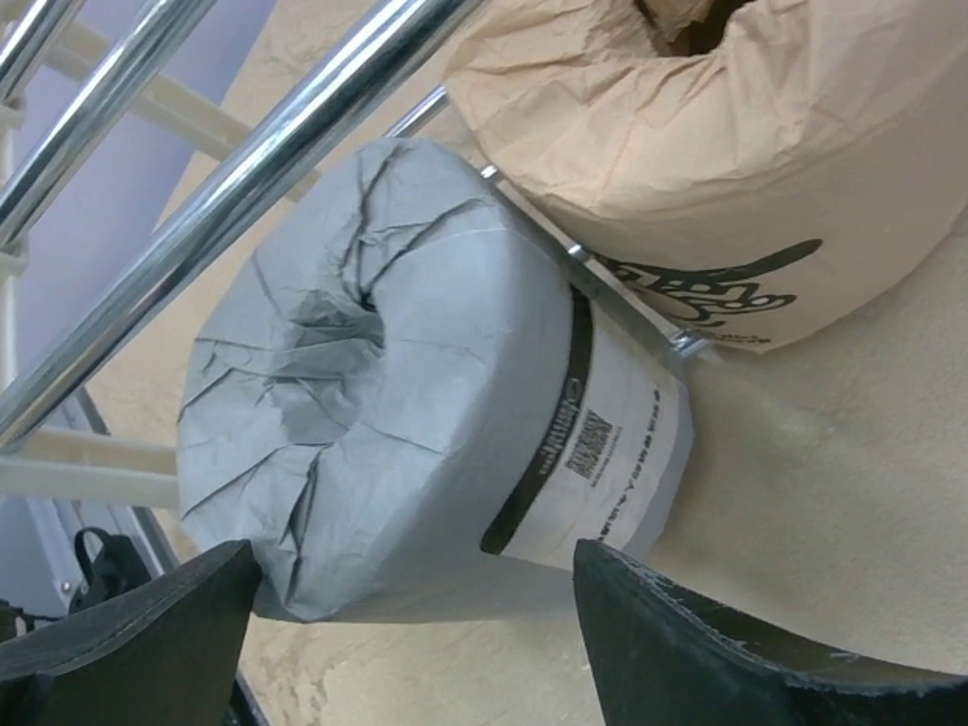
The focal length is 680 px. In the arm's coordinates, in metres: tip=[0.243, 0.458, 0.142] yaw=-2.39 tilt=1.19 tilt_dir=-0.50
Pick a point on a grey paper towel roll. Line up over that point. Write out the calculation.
Grey paper towel roll: at (414, 419)
Spot straight below the gripper: (407, 546)
Offset right in the picture ~ 0.017 m
Offset up in the picture ~ 0.021 m
Picture right, in the arm's axes = (cos(yaw), sin(yaw)) = (cos(-2.39), sin(-2.39)) = (-0.731, -0.683)
Picture up, in the arm's axes = (-sin(yaw), cos(yaw)) = (0.683, -0.731)
Move = offset right * picture right + offset up * picture up = 0.017 * (-0.731, -0.683) + 0.021 * (0.683, -0.731) = (0.002, -0.027) m
New position = tip + move = (0.243, 0.458) + (0.002, -0.027) = (0.245, 0.431) m
Distance to move = sqrt(0.002**2 + (-0.027)**2) = 0.027 m
Lined up to begin with (within 0.02 m)? 0.027 >= 0.02, so no
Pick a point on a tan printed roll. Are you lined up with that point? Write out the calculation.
Tan printed roll: at (757, 172)
Spot straight below the gripper: (407, 546)
Offset right in the picture ~ 0.082 m
Offset up in the picture ~ 0.048 m
Picture right, in the arm's axes = (cos(yaw), sin(yaw)) = (cos(-2.39), sin(-2.39)) = (-0.731, -0.683)
Picture up, in the arm's axes = (-sin(yaw), cos(yaw)) = (0.683, -0.731)
Move = offset right * picture right + offset up * picture up = 0.082 * (-0.731, -0.683) + 0.048 * (0.683, -0.731) = (-0.027, -0.091) m
New position = tip + move = (0.243, 0.458) + (-0.027, -0.091) = (0.216, 0.367) m
Distance to move = sqrt((-0.027)**2 + (-0.091)**2) = 0.095 m
Lined up (within 0.02 m)? 0.095 >= 0.02, so no
